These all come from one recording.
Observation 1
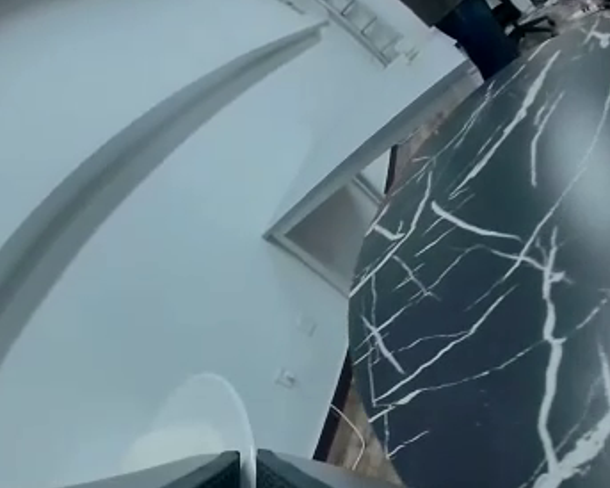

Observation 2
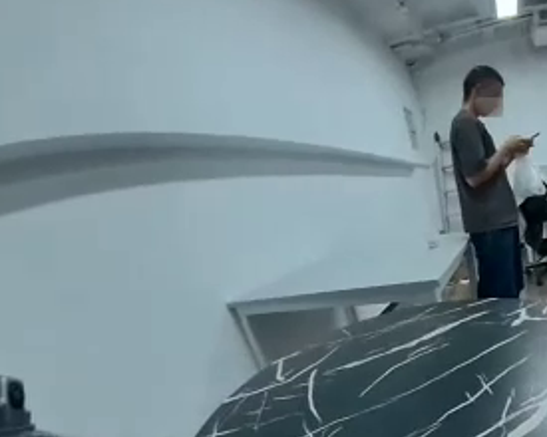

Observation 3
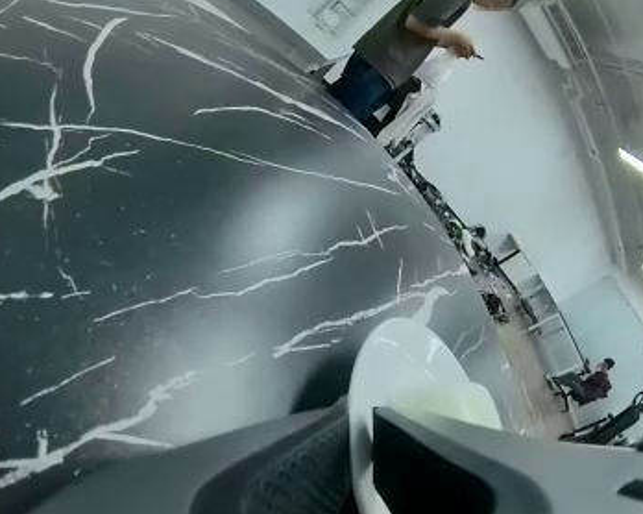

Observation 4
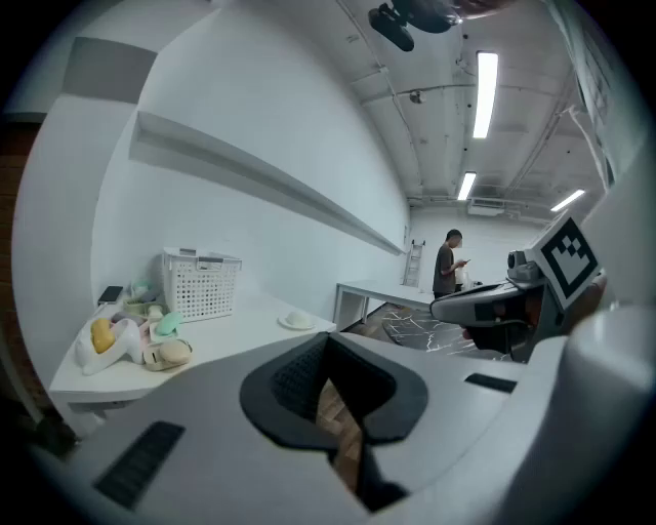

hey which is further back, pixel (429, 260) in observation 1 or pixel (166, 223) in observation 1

pixel (166, 223) in observation 1

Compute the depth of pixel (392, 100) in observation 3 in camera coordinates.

230.3 cm

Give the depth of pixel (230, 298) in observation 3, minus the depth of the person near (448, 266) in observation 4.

-137.4 cm

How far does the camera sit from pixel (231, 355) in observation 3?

11.4 cm

